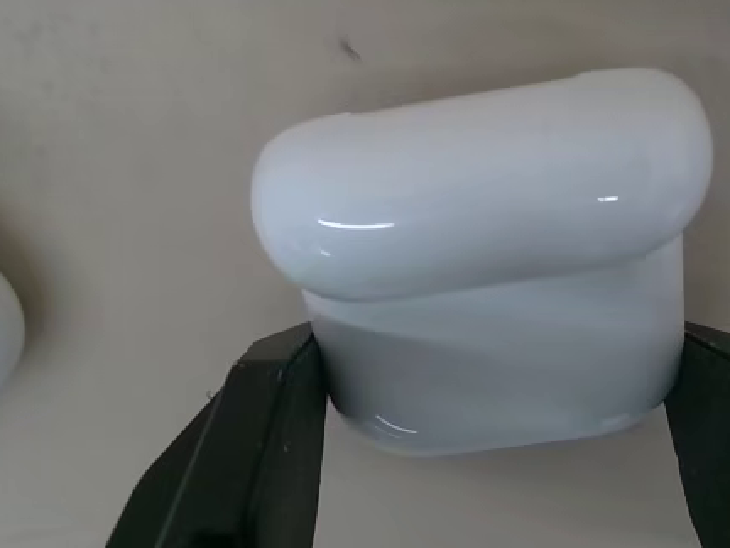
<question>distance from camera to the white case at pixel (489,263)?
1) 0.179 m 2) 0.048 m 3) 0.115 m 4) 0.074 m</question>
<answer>4</answer>
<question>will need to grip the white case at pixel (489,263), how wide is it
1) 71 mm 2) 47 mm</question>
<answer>2</answer>
